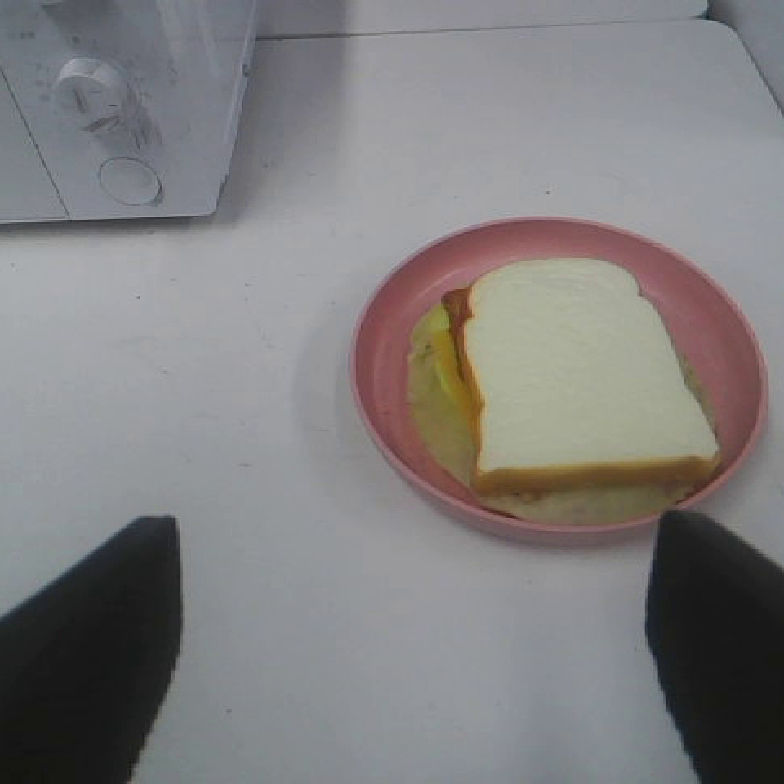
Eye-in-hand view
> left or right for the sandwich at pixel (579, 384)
Right.
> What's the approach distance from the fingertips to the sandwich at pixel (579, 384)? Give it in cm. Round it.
Roughly 25 cm.
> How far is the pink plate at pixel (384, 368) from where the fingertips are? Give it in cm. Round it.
Roughly 32 cm.
